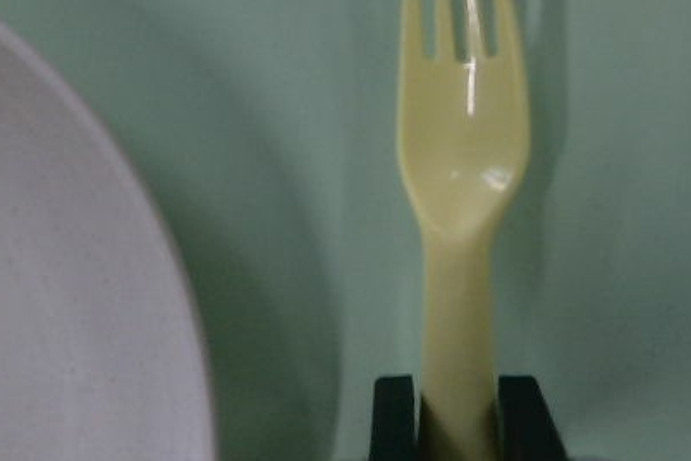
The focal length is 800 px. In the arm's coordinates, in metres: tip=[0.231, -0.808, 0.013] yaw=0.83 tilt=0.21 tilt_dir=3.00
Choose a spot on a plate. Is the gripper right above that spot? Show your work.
Plate: pixel (28, 382)
Spot straight below the gripper: (456, 427)
Offset right in the picture ≈ -0.092 m
Offset up in the picture ≈ 0.008 m
Picture right, in the arm's axes = (cos(yaw), sin(yaw)) = (cos(0.83), sin(0.83)) = (0.675, 0.738)
Picture up, in the arm's axes = (-sin(yaw), cos(yaw)) = (-0.738, 0.675)
Move = offset right × picture right + offset up × picture up = -0.092 × (0.675, 0.738) + 0.008 × (-0.738, 0.675) = (-0.068, -0.062) m
Goal = tip + move = (0.231, -0.808) + (-0.068, -0.062) = (0.163, -0.870) m
Length of the move = √((-0.068)² + (-0.062)²) = 0.092 m
Lined up (within 0.02 m)? 0.092 ≥ 0.02, so no
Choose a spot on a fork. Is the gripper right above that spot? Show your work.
Fork: pixel (464, 121)
Spot straight below the gripper: (456, 427)
Offset right in the picture ≈ 0.004 m
Offset up in the picture ≈ 0.061 m
Picture right, in the arm's axes = (cos(yaw), sin(yaw)) = (cos(0.83), sin(0.83)) = (0.675, 0.738)
Picture up, in the arm's axes = (-sin(yaw), cos(yaw)) = (-0.738, 0.675)
Move = offset right × picture right + offset up × picture up = 0.004 × (0.675, 0.738) + 0.061 × (-0.738, 0.675) = (-0.042, 0.044) m
Goal = tip + move = (0.231, -0.808) + (-0.042, 0.044) = (0.189, -0.764) m
Length of the move = √((-0.042)² + 0.044²) = 0.061 m
Lined up (within 0.02 m)? 0.061 ≥ 0.02, so no
